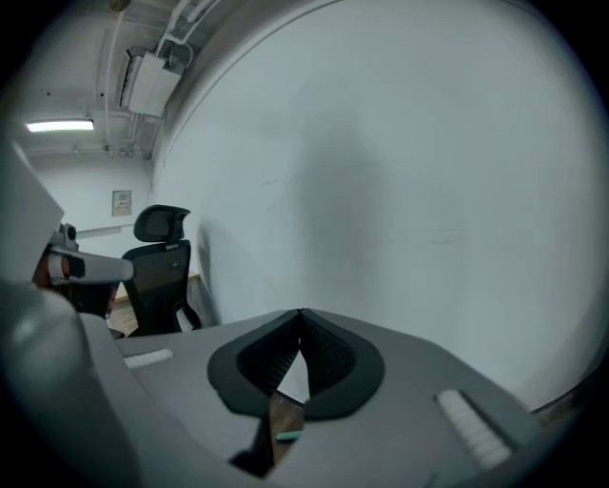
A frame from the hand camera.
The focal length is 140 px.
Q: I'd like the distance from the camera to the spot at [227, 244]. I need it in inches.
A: Its depth is about 25.5 in.
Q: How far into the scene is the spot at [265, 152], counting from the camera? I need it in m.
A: Its depth is about 0.468 m.
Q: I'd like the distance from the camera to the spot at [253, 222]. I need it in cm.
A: Approximately 53.5 cm.
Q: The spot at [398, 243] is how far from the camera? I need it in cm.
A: 30.7 cm or so.
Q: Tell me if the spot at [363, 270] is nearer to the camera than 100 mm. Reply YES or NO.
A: NO.
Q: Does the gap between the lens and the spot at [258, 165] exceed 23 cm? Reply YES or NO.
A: YES.
